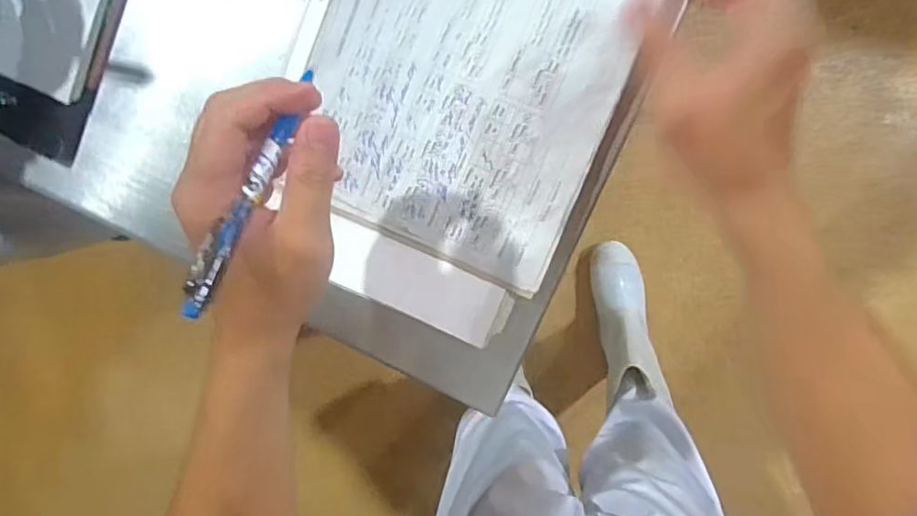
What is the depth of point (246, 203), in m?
0.257
